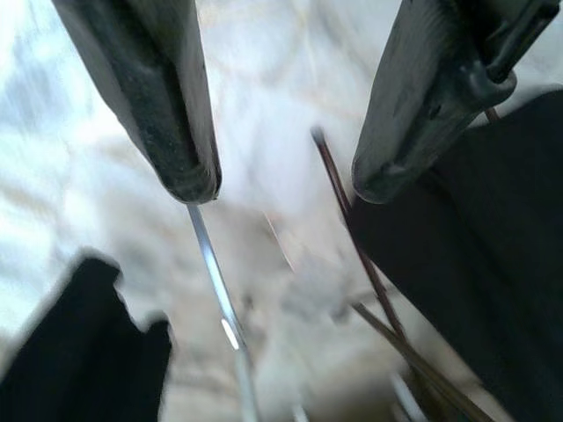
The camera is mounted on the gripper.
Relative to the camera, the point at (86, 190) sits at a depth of 0.748 m.
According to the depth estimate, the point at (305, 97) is 0.742 m from the camera.
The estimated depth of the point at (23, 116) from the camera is 0.651 m.
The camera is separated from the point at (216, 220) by 0.847 m.
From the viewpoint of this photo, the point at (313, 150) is 0.809 m away.
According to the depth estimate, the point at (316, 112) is 0.764 m from the camera.
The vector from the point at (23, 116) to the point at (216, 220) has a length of 0.430 m.
